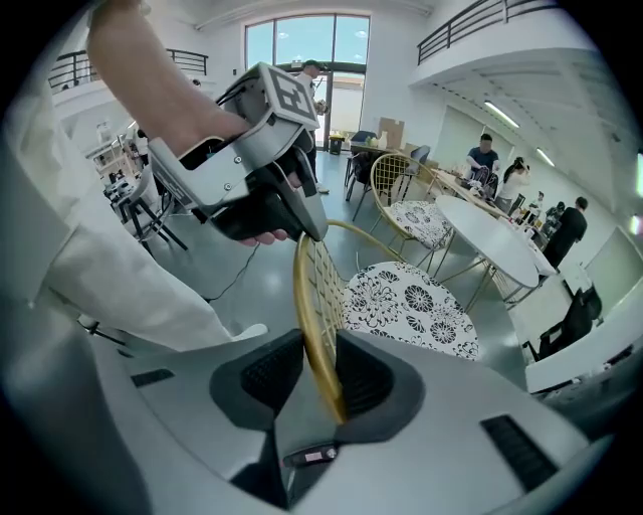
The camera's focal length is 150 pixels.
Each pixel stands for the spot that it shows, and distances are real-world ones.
- point (x=367, y=180)–point (x=224, y=266) distance: 142.4 cm
- depth of point (x=224, y=266): 107.1 cm
- point (x=303, y=137) camera distance: 11.8 cm
- front-most of point (x=358, y=237), point (x=281, y=135): point (x=281, y=135)
